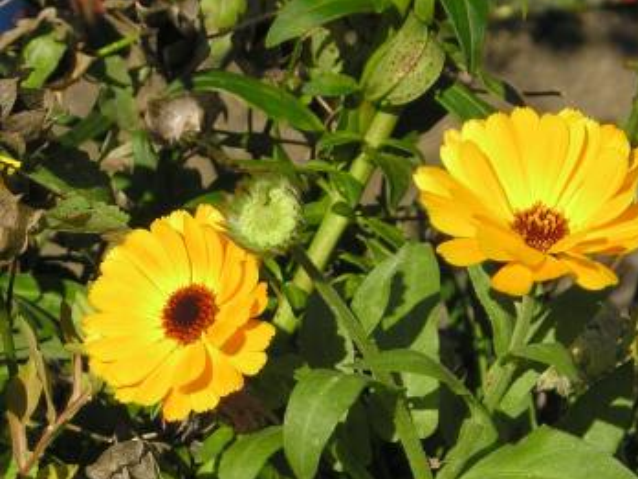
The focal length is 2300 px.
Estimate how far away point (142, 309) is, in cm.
55.4
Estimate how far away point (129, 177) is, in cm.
68.8
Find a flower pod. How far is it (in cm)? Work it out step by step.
Location: (264, 215)
Opposite edges: (241, 245), (290, 184)
Span in pixels = √((290 - 241)² + (245 - 184)²) = 78 px
Actual span ≈ 1.7 cm
Depth = focal length × actual span / span in pixels = 2300 × 1.7 / 78 = 50.1 cm
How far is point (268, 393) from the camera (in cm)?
56.4
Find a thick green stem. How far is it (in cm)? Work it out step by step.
Location: (334, 217)
Opposite edges: (281, 329), (389, 112)
Span in pixels = √((389 - 281)² + (329 - 112)²) = 242 px
Actual span ≈ 6.7 cm
Depth = focal length × actual span / span in pixels = 2300 × 6.7 / 242 = 63.7 cm
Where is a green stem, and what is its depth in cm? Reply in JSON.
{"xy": [400, 426], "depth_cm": 55.5}
